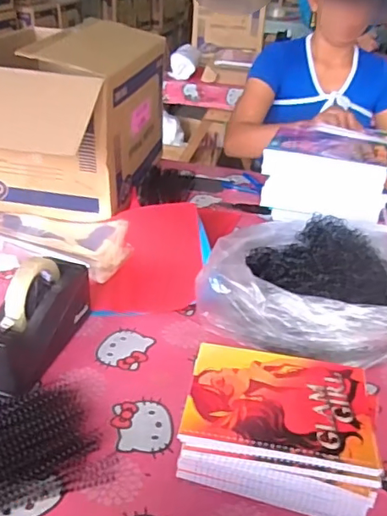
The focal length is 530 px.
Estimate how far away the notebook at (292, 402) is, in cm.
57.8
